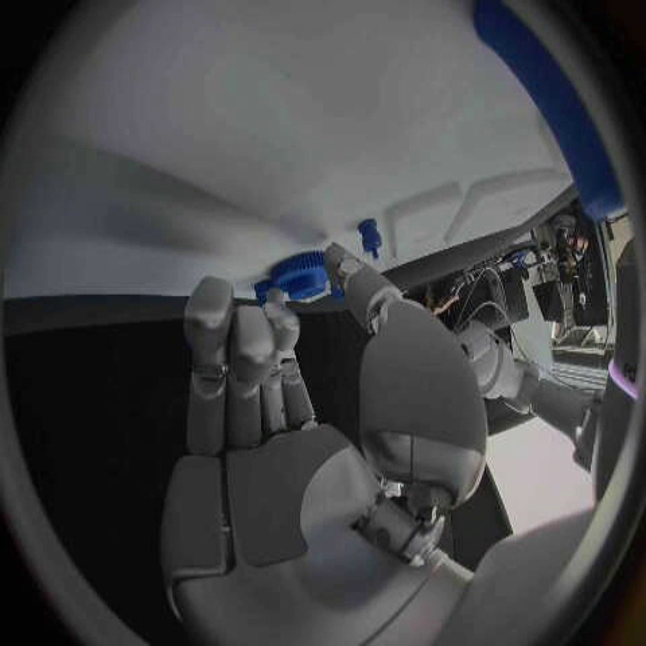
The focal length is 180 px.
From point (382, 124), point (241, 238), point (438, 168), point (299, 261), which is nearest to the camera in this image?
point (382, 124)

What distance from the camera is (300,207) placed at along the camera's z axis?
8.8 cm

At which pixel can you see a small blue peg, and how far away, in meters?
(368, 236), 0.116 meters

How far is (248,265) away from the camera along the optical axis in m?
0.13

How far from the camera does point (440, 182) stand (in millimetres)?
81

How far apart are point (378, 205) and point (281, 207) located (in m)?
0.06

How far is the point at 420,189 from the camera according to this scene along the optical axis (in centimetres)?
8.8

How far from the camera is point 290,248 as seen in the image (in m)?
0.13

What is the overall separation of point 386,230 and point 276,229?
0.09 metres

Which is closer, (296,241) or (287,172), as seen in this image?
(287,172)

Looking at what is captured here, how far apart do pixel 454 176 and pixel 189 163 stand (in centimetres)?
13.1

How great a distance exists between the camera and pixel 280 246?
0.400 ft

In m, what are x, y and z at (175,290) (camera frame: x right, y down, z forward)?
(-0.116, -0.022, 0.122)

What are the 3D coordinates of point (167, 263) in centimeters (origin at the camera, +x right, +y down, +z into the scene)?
(-9.3, -3.0, 8.8)

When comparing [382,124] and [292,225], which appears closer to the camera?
[382,124]

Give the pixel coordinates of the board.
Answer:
(268,120)

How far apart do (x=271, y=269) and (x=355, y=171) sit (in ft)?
0.34

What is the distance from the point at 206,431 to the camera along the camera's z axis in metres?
0.07

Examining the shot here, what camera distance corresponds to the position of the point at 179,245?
8.0 centimetres
